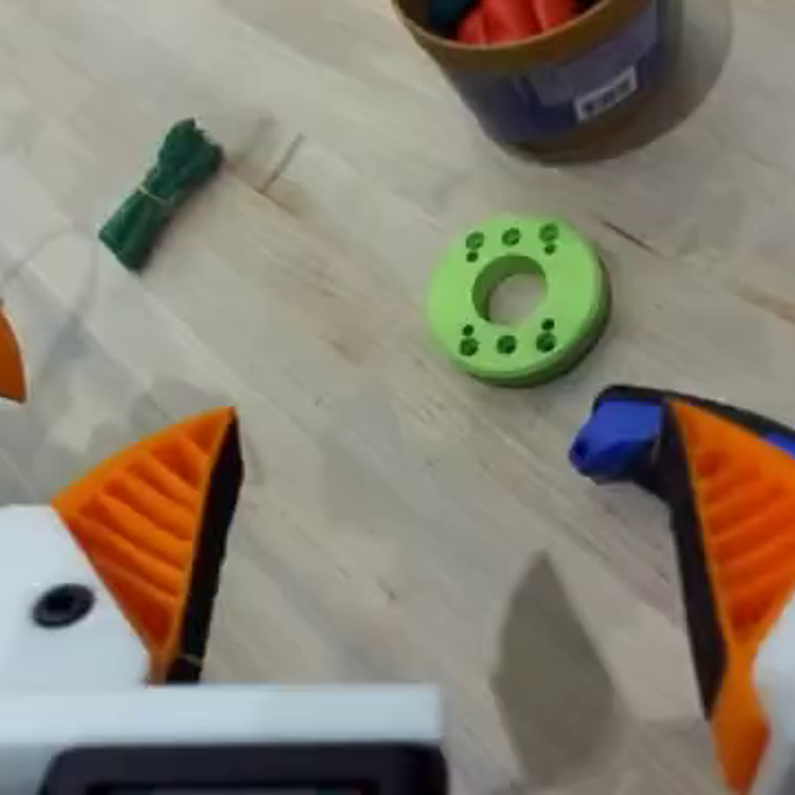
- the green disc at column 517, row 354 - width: 8.9 cm
